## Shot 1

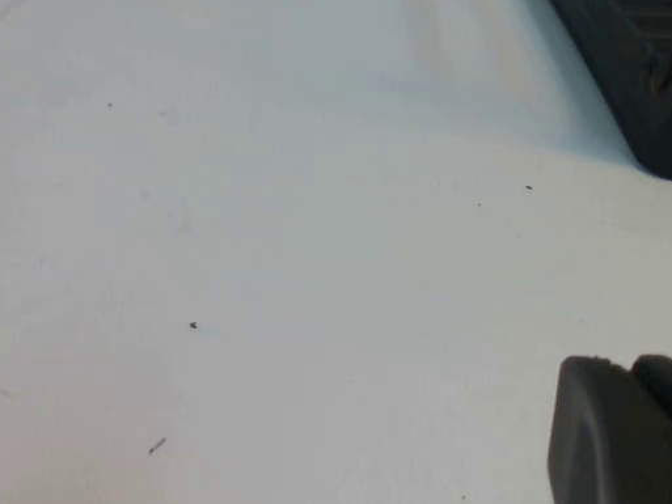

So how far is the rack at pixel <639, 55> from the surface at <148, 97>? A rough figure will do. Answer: 10 inches
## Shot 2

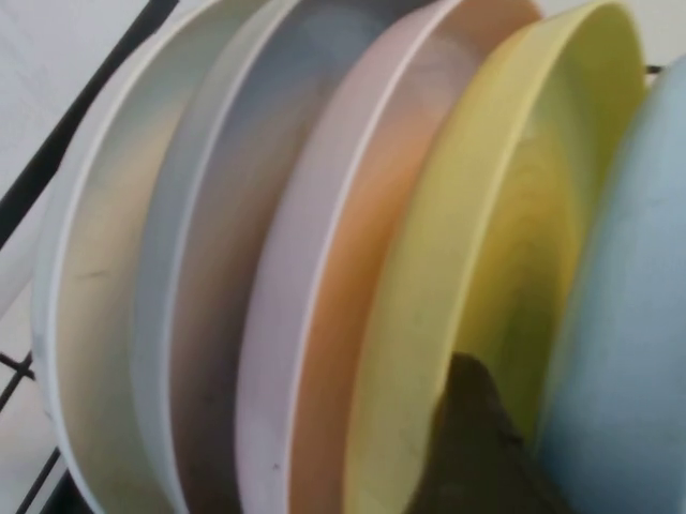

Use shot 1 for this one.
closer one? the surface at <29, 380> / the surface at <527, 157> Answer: The surface at <29, 380>
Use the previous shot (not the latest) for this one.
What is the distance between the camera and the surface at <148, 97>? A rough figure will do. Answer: 16 inches
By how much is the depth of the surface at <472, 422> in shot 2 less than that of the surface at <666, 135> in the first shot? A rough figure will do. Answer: 11 inches
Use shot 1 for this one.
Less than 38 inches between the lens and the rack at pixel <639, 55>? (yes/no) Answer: Yes
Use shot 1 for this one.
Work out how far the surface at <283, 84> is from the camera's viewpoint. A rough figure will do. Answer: 17 inches
